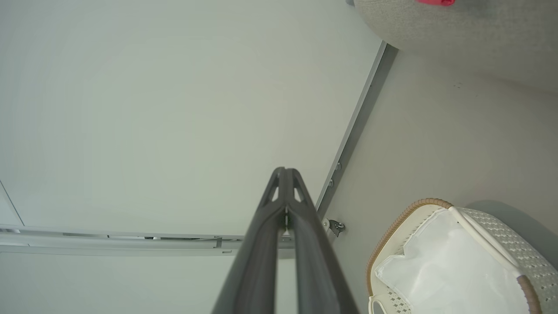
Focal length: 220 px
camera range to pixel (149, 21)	53.1 centimeters.
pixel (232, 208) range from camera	89.4 centimeters.
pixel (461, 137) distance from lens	46.5 centimeters.
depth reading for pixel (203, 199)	84.2 centimeters.
